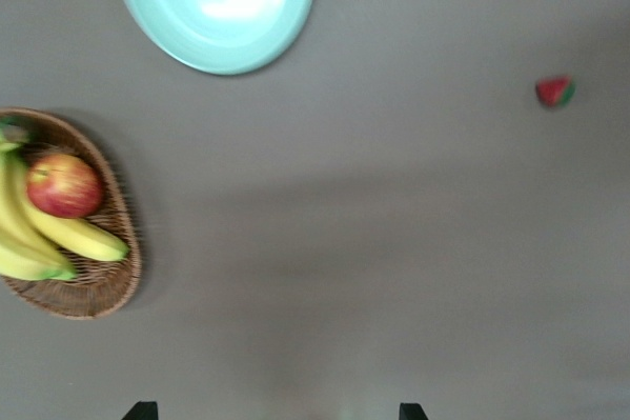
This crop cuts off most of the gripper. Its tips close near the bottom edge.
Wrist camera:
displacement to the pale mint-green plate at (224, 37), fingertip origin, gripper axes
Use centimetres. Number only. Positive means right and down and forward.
-8.0, -27.9, 30.8
